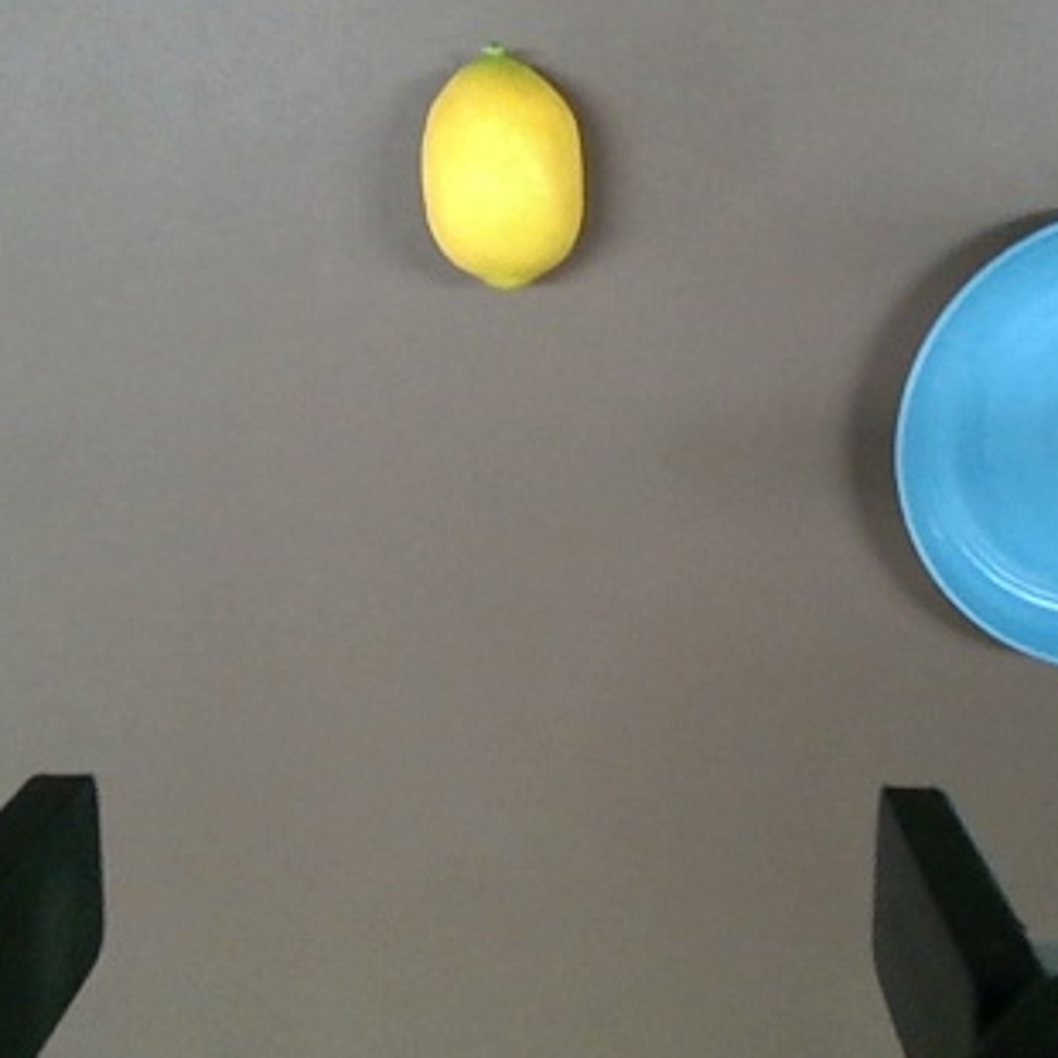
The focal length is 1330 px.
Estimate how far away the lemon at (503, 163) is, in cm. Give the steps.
Actual span ≈ 9.2 cm
Opposite edges: (503, 49), (503, 288)
Span in pixels = 288 - 49 = 239 px
Distance from the camera = focal length · actual span / span in pixels = 1330 · 9.2 / 239 = 51.2 cm
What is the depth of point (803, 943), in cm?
61.2
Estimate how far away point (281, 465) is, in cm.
57.3
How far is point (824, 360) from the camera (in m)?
0.56
